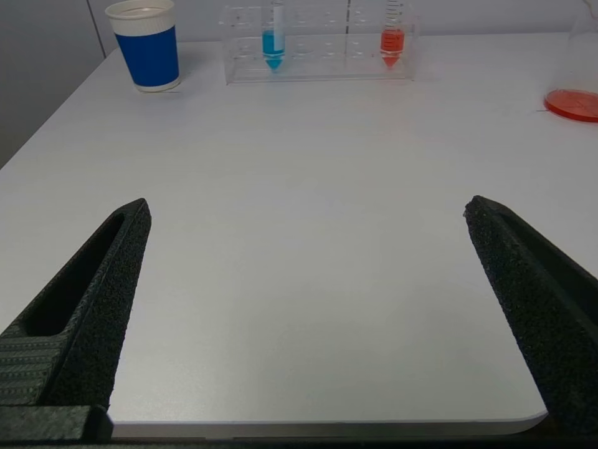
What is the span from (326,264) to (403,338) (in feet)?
0.237

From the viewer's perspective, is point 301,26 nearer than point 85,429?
No

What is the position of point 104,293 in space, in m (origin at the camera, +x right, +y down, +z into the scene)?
(-0.042, 0.015, 0.084)

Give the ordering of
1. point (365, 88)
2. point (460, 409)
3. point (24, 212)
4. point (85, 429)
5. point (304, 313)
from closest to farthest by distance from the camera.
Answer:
1. point (85, 429)
2. point (460, 409)
3. point (304, 313)
4. point (24, 212)
5. point (365, 88)

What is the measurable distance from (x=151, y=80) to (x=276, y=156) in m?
0.217

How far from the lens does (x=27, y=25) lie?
63.1 cm

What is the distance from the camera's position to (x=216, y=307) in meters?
0.255

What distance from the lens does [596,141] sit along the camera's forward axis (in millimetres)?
402

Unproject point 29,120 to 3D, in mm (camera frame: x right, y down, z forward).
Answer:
(-527, -203, 756)

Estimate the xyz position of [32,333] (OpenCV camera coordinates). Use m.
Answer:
(-0.049, 0.020, 0.072)

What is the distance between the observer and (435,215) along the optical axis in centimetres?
32.1

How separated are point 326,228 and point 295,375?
0.121 m

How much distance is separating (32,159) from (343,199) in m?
0.308

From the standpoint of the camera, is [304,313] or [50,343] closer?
[50,343]

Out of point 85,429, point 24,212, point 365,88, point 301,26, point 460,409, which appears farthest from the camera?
point 301,26

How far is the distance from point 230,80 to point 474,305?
1.339 feet

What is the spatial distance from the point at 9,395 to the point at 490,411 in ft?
0.710

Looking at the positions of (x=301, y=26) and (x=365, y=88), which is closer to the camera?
(x=365, y=88)

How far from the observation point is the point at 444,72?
0.535m

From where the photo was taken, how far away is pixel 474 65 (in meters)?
0.552

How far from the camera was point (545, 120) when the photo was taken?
1.429ft

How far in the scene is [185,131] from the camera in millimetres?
422

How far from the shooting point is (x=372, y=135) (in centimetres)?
41.4
